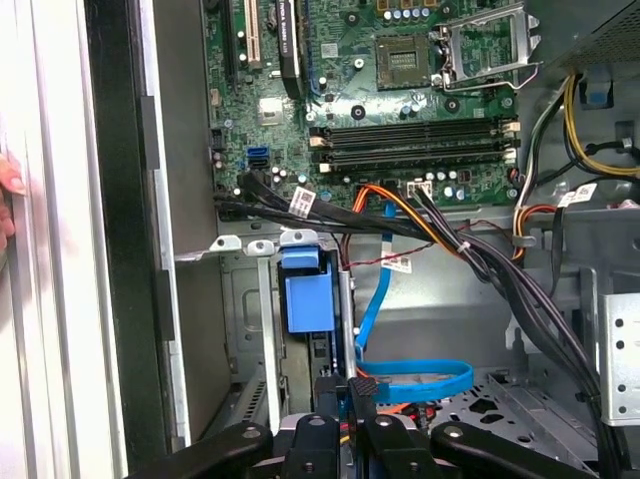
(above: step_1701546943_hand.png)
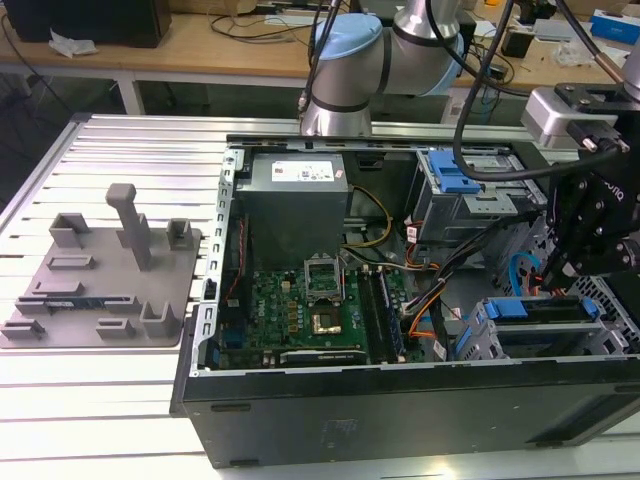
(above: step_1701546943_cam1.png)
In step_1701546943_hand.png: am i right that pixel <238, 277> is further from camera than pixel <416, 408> Yep.
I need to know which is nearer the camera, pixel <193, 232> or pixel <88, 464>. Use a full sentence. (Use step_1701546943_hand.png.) Of pixel <193, 232> and pixel <88, 464>, nearest the camera position is pixel <193, 232>.
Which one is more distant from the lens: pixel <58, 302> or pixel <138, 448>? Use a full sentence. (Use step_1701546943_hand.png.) Between pixel <58, 302> and pixel <138, 448>, the object deeper in the scene is pixel <58, 302>.
